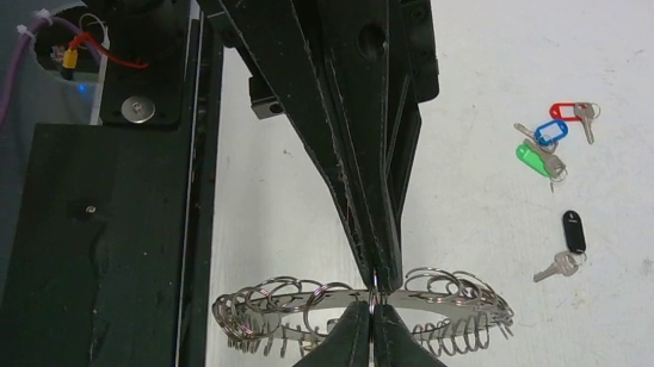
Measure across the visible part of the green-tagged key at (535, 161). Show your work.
Actual size: about 4.1 cm
Edges: (517, 148), (547, 171)
Size in the image = sqrt((547 - 517)^2 + (171 - 148)^2) = 38 px
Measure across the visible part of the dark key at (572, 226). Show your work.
Actual size: about 4.6 cm
Edges: (570, 211), (578, 253)
Size in the image = sqrt((578 - 570)^2 + (253 - 211)^2) = 43 px
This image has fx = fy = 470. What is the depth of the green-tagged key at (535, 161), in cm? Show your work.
Distance = focal length * actual size / size in the image = 470 * 4.1 / 38 = 50.7 cm
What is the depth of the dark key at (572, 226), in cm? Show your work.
Distance = focal length * actual size / size in the image = 470 * 4.6 / 43 = 50.3 cm
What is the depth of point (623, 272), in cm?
48.5
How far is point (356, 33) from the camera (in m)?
0.132
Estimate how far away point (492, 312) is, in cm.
20.4
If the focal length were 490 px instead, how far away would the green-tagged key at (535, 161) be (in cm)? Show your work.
Distance = focal length * actual size / size in the image = 490 * 4.1 / 38 = 52.9 cm
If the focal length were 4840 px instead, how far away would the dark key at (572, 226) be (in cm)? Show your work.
Distance = focal length * actual size / size in the image = 4840 * 4.6 / 43 = 517.8 cm
